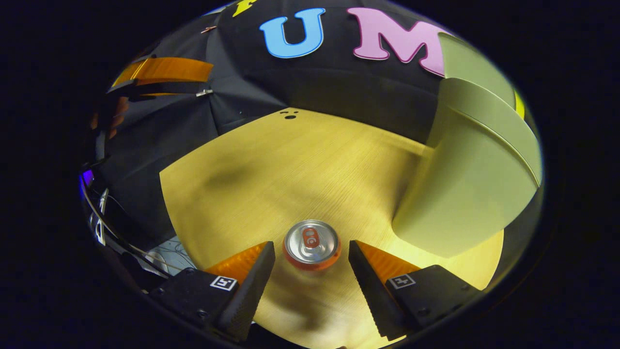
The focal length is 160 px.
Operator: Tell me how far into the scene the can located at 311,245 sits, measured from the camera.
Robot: The depth is 130 millimetres.
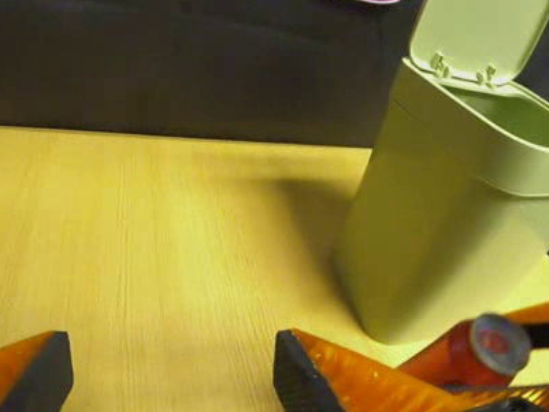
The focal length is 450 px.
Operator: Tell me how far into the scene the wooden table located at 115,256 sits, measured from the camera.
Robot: The depth is 455 millimetres.
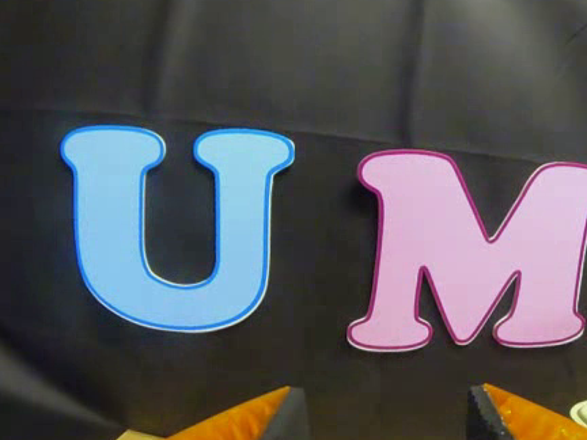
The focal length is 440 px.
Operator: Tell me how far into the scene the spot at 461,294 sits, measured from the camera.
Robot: The depth is 525 millimetres.
